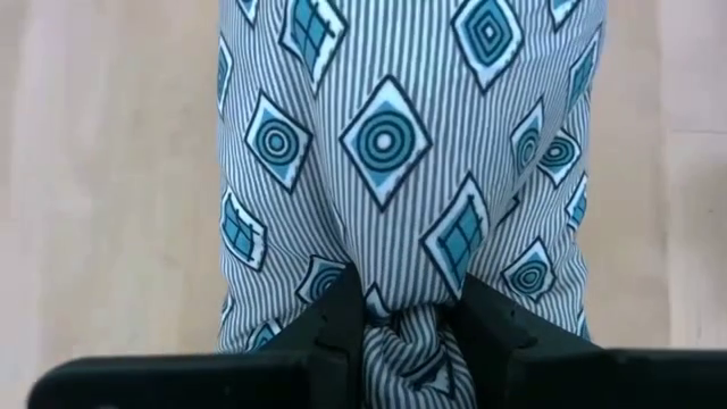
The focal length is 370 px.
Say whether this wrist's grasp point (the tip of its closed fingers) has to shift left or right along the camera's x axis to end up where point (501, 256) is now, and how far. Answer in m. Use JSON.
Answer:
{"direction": "right", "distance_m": 0.023}

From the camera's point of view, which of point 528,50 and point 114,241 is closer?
point 528,50

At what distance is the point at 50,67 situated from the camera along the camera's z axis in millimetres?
195

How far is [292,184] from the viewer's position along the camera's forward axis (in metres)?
0.092

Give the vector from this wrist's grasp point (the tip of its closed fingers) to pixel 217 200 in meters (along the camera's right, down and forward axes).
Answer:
(-0.087, -0.023, 0.081)

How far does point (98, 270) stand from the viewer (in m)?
0.186

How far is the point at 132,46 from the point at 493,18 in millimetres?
202

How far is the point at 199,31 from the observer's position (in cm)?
19.8

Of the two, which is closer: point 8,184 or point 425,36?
point 425,36

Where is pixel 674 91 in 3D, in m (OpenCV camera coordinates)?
(0.166, -0.063, 0.196)

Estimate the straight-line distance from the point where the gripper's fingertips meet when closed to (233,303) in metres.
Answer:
0.051

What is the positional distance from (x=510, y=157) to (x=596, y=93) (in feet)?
0.517

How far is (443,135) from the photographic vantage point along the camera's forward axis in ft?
0.244

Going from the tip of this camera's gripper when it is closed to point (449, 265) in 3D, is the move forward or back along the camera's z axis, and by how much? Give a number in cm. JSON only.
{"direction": "back", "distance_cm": 3.2}

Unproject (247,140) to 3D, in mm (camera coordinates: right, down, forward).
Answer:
(-31, -18, 97)

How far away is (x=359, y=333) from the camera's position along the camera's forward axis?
68mm

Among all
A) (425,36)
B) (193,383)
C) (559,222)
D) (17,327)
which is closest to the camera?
(193,383)

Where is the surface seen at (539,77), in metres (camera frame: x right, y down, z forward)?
(0.037, -0.028, 0.078)

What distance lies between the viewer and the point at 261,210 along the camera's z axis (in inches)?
3.82

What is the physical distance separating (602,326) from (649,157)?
0.093 metres

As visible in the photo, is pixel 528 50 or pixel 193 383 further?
pixel 528 50

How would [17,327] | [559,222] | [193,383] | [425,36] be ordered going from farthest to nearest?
[17,327] → [559,222] → [425,36] → [193,383]

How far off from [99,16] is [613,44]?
28.1 centimetres

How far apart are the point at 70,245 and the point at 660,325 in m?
0.305

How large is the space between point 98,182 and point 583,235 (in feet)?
0.833

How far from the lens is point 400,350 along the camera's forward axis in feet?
0.250

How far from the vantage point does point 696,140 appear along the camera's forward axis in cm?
19.4
